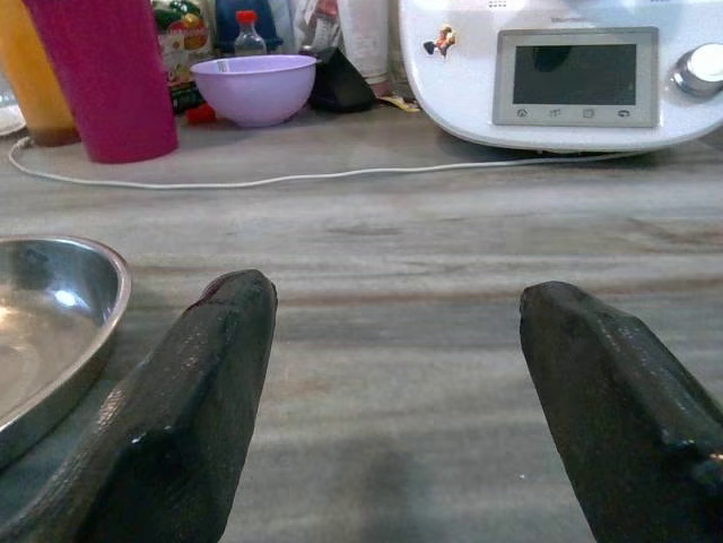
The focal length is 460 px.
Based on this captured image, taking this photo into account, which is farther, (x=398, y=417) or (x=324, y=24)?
(x=324, y=24)

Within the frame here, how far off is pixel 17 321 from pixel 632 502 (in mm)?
221

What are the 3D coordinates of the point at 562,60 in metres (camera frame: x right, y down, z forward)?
(0.158, -0.160, 0.357)

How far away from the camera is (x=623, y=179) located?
33.4 cm

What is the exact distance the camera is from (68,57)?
1.236ft

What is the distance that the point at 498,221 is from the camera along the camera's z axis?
0.927 feet

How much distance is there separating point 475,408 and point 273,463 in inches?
2.71

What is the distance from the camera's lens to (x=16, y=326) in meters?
0.187

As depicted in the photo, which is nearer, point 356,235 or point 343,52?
point 356,235

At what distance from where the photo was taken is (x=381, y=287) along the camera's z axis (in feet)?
0.733

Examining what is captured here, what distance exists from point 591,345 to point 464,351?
11.0 centimetres

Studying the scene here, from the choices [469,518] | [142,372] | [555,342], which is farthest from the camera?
[469,518]

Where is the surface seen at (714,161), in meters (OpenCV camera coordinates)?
(0.279, -0.081, 0.358)

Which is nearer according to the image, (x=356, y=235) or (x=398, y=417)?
(x=398, y=417)

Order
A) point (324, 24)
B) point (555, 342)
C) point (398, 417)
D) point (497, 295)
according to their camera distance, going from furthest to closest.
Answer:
point (324, 24), point (497, 295), point (398, 417), point (555, 342)

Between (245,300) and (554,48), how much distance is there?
14.69 inches

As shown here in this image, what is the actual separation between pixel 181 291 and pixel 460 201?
18.7cm

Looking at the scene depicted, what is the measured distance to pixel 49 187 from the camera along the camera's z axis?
37.3cm

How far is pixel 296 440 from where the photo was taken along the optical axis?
0.484 ft

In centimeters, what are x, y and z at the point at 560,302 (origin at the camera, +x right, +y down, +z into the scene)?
(3.8, 0.7, 8.6)

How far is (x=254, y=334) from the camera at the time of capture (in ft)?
0.278

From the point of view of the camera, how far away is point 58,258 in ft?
0.657

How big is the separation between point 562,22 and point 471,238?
8.88 inches
